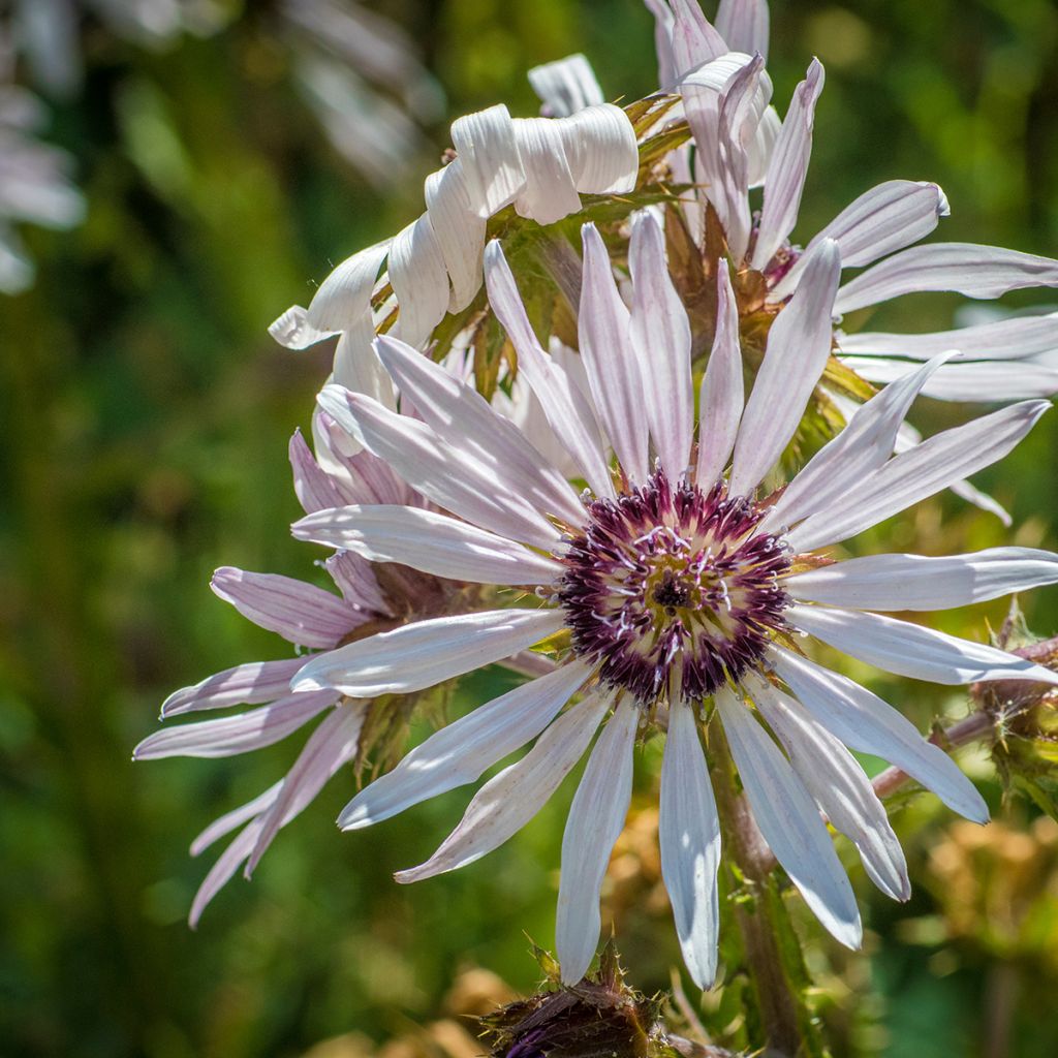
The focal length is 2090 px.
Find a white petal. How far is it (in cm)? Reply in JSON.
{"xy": [690, 844], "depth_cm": 18.3}
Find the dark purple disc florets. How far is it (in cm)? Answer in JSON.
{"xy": [672, 589], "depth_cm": 20.3}
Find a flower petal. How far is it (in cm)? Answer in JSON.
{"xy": [592, 841], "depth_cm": 18.5}
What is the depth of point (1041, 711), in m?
0.195
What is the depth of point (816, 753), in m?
0.186
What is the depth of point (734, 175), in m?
0.194
